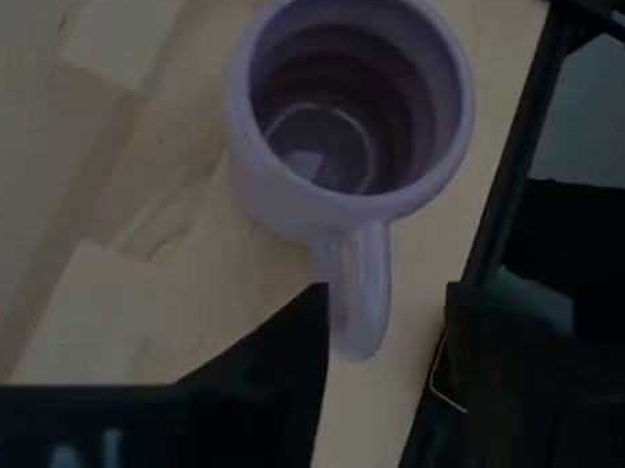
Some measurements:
Robot, how far are your fingertips from the pale purple ribbed mug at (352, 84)? Use a full sentence.
Distance from the claw tips to the pale purple ribbed mug is estimated at 4.6 inches.
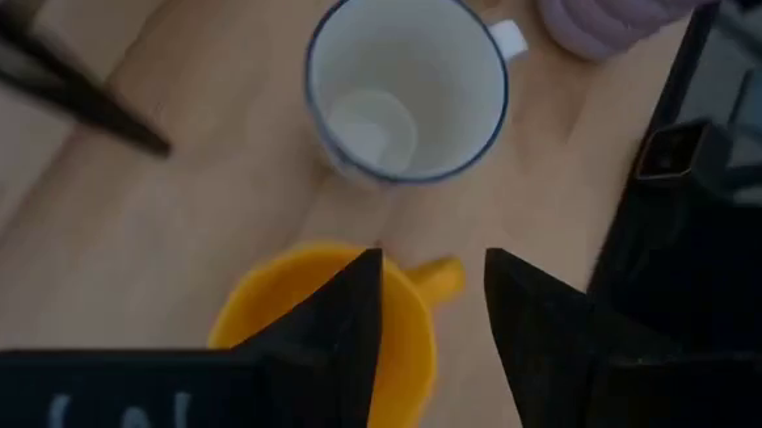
Robot, how far are your fingertips from the pale mug at (428, 46)? Use a full sentence.
Distance from the claw tips to the pale mug at (428, 46) is estimated at 4.9 inches.
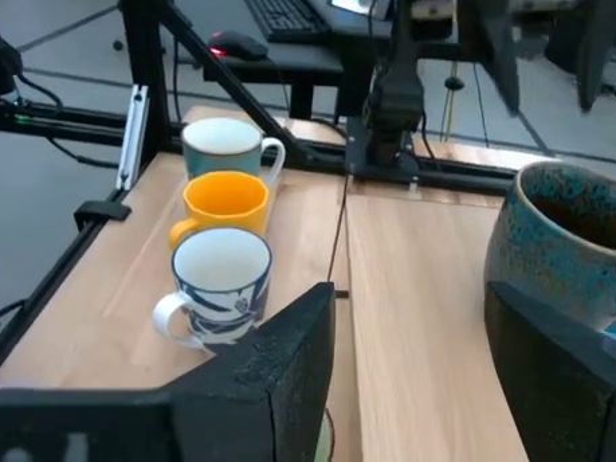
Robot, how far are your fingertips from the yellow mug? Use a full sentence.
Distance from the claw tips to the yellow mug is estimated at 17.5 inches.
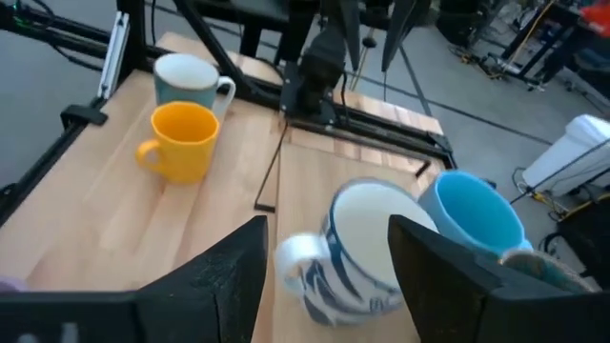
Robot, how far are your fingertips from the blue mug at (473, 214)? Use a full sentence.
Distance from the claw tips to the blue mug at (473, 214) is estimated at 10.1 inches.
